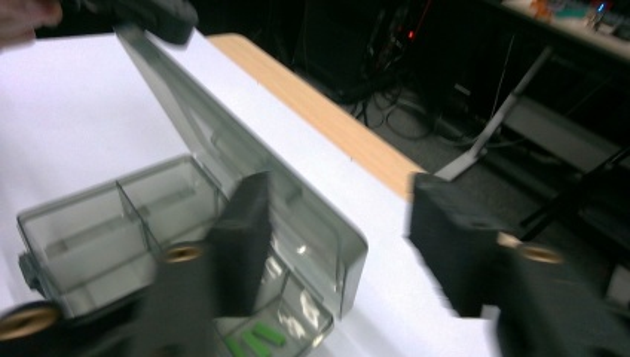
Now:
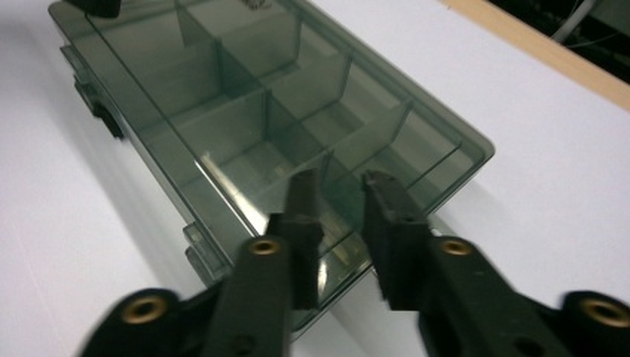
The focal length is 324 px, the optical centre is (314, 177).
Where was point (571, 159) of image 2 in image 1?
[427, 301]
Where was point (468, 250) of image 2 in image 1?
on the gripper
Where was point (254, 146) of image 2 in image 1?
hidden
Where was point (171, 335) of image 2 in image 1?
on the gripper
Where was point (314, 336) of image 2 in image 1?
out of view
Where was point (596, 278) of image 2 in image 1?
out of view
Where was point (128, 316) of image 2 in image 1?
on the gripper
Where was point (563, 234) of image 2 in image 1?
out of view
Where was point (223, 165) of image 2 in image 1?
hidden
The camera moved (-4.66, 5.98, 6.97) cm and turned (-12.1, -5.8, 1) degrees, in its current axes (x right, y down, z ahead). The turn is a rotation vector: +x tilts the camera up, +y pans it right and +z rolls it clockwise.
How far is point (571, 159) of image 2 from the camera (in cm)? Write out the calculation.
Same point in image 1: (427, 301)
Lens distortion: small
Without the rotation = (427, 301) rotated by (12.1, 5.8, -1) degrees = (459, 229)
Parallax in x = 459 − 571 = -112 px
Pixels from centre = 459 − 314 = 145 px
Depth = (focal length × move right − pixels from centre × move ahead) / parallax = (324 × (-4.66) − 145 × 6.97) / (-112) = (-1509.84 − 1010.65) / (-112) = -2520.49 / (-112) = 22.5 cm
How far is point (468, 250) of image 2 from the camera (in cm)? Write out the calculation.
Same point in image 1: it moves with the camera, so can't triangulate
Depth ≈ 6.8 cm
